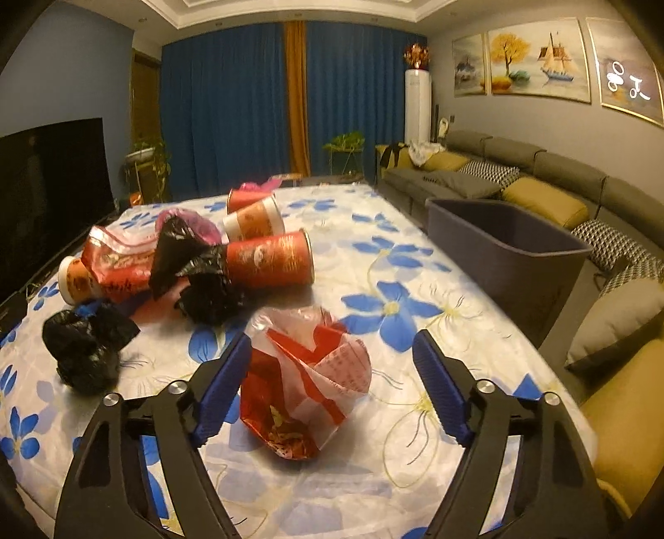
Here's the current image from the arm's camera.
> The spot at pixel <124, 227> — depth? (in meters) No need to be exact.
0.5
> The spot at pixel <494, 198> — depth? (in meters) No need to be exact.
1.5
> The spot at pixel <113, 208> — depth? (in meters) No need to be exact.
1.5
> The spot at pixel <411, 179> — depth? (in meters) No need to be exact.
2.1
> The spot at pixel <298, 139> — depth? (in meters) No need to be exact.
3.0
